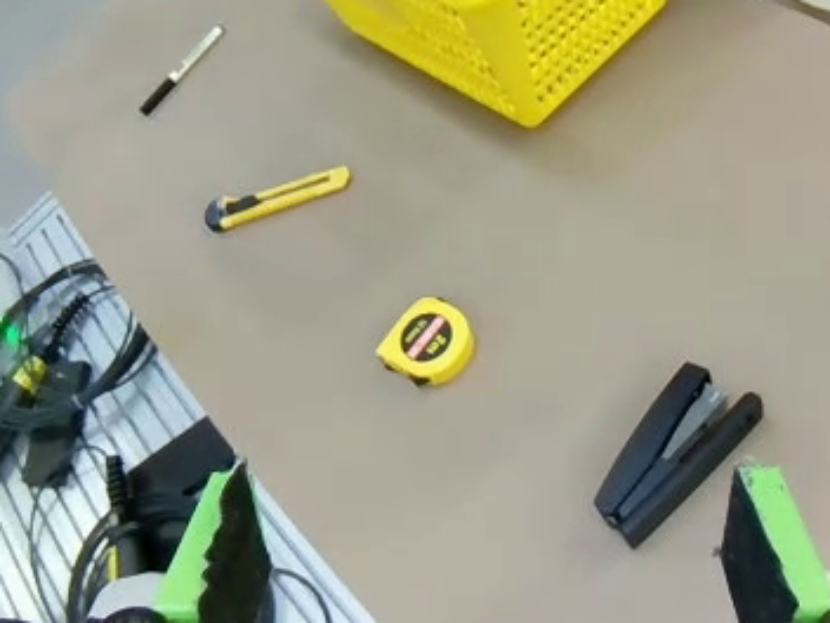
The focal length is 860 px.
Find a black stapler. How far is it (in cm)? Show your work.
Pixel: (689, 430)
Edges: (642, 422), (704, 481)
Apparent size = √((704 - 642)² + (481 - 422)²) = 86 px
True size ≈ 5.3 cm
Depth = focal length × true size / apparent size = 860 × 5.3 / 86 = 53.0 cm
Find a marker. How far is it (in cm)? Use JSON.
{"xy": [213, 36], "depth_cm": 94.8}
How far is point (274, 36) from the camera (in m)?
0.912
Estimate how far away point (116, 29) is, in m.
1.039
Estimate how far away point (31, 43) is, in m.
3.057
